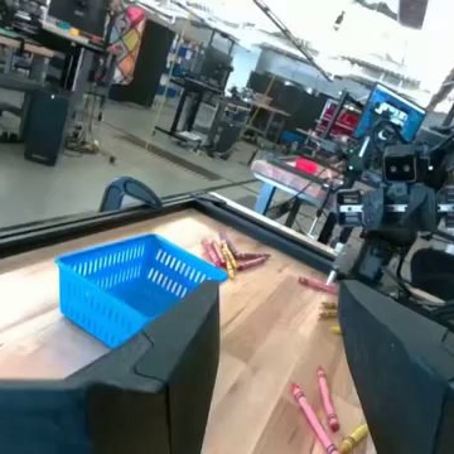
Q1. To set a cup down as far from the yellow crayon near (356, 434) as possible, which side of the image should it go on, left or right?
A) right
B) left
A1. B

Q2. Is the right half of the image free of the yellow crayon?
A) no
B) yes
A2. A

